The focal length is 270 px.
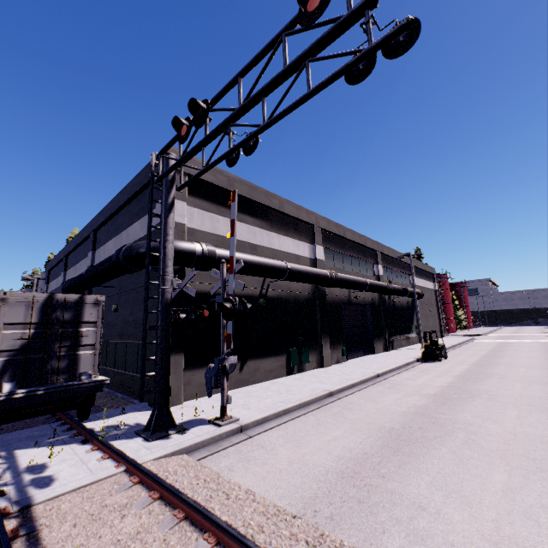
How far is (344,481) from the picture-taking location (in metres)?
5.59

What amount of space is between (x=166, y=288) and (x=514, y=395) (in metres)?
14.2

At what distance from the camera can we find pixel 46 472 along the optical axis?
591 centimetres

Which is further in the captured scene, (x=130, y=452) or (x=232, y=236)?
(x=232, y=236)

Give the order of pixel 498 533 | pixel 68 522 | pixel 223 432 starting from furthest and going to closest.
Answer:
pixel 223 432
pixel 68 522
pixel 498 533

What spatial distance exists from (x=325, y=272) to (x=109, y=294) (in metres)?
13.2

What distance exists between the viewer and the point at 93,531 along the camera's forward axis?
4207 mm

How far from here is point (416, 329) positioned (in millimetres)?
34094

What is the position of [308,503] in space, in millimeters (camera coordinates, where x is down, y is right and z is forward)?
(4149, 626, 4945)

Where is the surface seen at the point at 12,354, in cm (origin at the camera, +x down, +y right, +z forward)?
(219, -716, 750)

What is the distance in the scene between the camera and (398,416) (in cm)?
923

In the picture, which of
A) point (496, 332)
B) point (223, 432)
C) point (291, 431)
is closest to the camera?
point (223, 432)

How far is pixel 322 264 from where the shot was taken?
1991cm

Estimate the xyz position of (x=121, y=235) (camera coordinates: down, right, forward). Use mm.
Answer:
(-2195, -8803, 15781)

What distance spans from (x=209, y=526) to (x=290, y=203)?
54.1ft

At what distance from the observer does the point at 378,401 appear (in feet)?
36.4

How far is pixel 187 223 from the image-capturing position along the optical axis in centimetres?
1248

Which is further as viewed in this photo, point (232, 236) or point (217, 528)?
point (232, 236)

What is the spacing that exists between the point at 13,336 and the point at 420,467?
1080cm

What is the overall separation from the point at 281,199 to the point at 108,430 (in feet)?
46.7

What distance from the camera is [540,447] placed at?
6.70 m

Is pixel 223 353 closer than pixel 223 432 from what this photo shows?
No

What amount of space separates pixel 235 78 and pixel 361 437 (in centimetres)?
987
